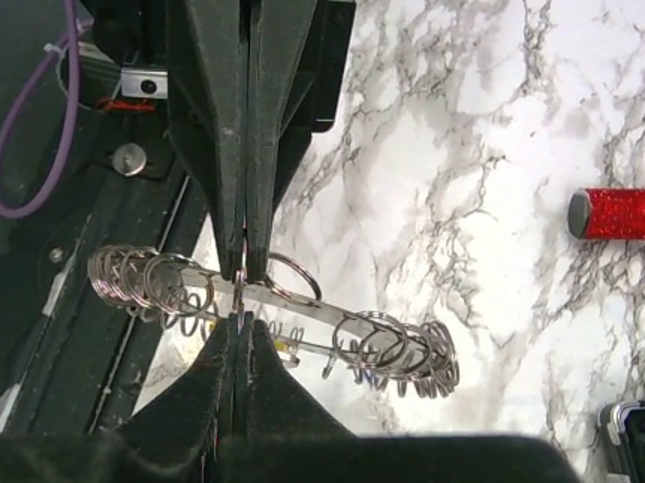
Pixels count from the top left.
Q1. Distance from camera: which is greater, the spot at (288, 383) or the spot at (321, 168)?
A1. The spot at (321, 168).

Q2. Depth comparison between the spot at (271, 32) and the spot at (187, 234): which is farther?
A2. The spot at (187, 234).

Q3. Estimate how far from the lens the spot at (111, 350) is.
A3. 449 millimeters.

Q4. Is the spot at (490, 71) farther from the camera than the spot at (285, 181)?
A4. Yes.

